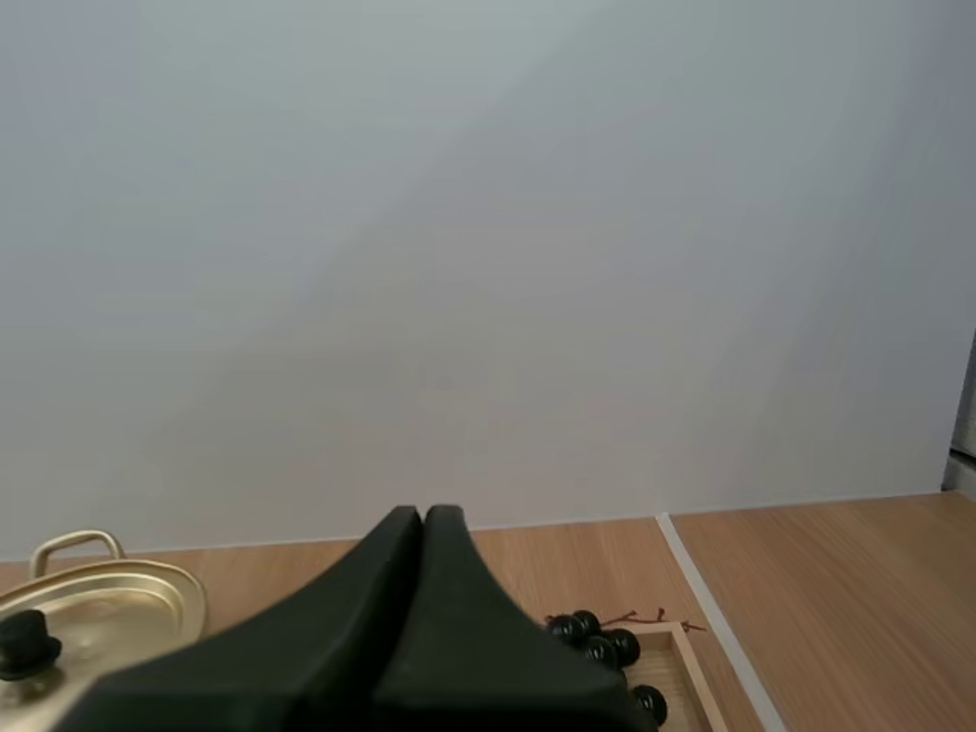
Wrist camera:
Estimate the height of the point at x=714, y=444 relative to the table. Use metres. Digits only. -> 0.066
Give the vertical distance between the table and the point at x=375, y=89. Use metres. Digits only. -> 0.359
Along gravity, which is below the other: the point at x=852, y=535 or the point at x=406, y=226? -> point at x=852, y=535
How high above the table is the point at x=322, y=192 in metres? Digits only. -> 0.295
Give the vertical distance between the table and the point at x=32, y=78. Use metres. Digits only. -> 0.380
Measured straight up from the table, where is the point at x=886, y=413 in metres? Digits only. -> 0.082
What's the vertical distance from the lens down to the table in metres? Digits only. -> 0.308
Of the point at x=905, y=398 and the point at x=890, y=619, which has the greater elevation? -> point at x=905, y=398
